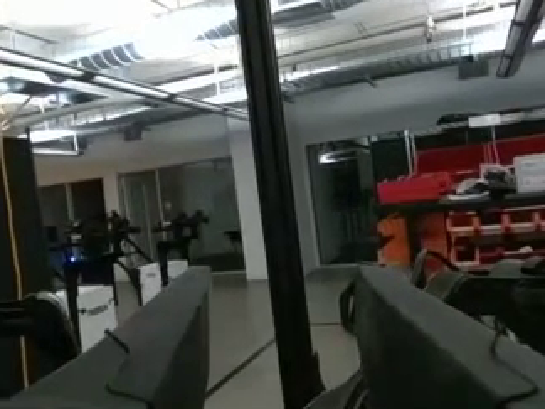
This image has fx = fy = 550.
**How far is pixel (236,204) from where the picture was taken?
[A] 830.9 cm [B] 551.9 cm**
B

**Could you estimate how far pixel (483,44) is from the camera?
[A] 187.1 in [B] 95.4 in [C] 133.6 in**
A

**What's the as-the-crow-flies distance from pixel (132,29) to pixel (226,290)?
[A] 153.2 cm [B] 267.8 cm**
B

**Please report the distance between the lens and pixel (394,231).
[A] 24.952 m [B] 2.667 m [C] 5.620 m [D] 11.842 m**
B

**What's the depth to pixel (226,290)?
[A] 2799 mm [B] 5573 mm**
B

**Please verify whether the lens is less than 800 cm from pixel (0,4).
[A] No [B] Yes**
B

